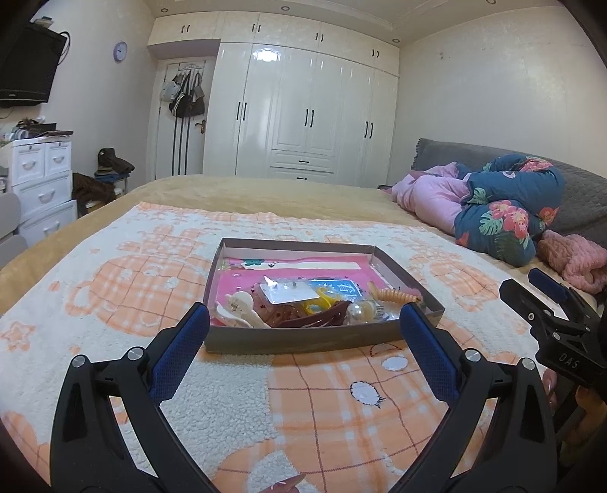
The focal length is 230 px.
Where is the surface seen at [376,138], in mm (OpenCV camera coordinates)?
(970, -1366, 2772)

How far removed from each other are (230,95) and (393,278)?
106.90 inches

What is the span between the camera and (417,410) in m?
0.153

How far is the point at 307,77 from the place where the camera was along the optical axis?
2312 millimetres

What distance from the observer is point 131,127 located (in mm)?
1996

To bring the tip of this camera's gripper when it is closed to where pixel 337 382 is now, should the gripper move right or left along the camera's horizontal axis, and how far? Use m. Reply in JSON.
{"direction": "right", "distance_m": 0.033}

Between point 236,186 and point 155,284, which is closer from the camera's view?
point 155,284

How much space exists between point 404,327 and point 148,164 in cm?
363.3

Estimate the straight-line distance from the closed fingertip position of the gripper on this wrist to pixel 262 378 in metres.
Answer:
0.113

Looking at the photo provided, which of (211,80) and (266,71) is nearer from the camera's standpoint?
(266,71)

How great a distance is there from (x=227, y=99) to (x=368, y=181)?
2060mm

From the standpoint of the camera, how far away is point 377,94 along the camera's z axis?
2.544m

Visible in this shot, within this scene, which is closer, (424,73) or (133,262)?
(133,262)

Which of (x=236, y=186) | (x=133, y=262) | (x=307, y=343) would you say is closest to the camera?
(x=307, y=343)

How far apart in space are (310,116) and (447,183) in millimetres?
2110

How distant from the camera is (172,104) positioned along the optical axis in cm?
242.2

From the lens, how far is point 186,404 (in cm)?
13.9

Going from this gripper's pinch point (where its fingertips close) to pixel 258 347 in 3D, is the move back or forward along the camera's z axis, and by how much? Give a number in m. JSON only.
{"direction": "forward", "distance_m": 0.081}

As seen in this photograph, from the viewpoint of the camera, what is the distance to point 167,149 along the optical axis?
2702mm

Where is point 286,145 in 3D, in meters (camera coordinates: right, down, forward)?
(-0.189, -1.135, 2.595)

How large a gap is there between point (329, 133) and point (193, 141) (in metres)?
1.832

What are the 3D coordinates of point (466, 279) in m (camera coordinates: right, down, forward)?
(0.370, 0.086, 0.433)

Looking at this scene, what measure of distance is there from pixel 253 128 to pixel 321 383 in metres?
2.728

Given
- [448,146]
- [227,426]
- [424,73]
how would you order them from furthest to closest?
[424,73] > [448,146] > [227,426]

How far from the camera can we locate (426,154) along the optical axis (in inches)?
77.24

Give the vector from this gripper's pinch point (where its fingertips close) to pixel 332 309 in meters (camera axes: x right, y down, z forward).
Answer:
(0.034, 0.042, 0.125)

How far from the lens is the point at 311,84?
7.735ft
